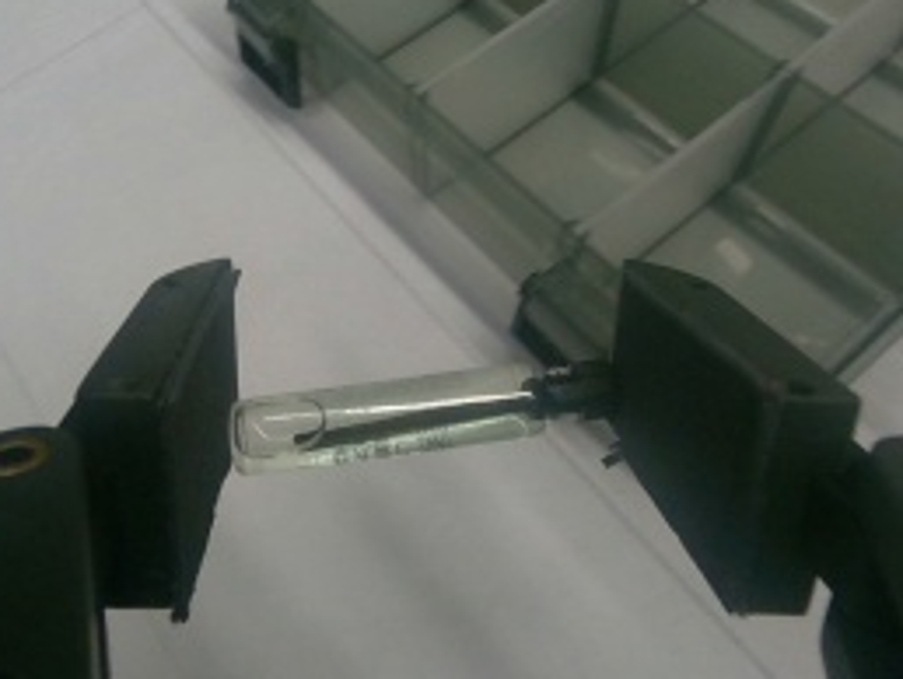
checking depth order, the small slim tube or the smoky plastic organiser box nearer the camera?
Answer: The small slim tube
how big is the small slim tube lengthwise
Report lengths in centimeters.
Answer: ~3.4 cm
